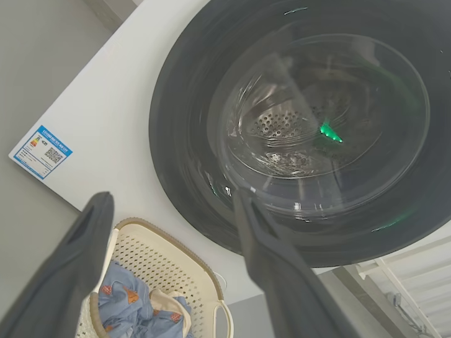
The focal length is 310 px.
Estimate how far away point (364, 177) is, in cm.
48.9
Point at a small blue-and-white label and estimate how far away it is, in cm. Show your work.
Position in the image: (43, 152)
Opposite edges: (26, 140), (56, 166)
Size in pixels = √((56 − 26)² + (166 − 140)²) = 40 px
True size ≈ 6.6 cm
Distance = focal length × true size / size in pixels = 310 × 6.6 / 40 = 51.1 cm
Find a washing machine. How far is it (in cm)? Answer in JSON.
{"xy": [332, 72], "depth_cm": 41.7}
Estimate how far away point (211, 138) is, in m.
0.463
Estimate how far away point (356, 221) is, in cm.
48.1
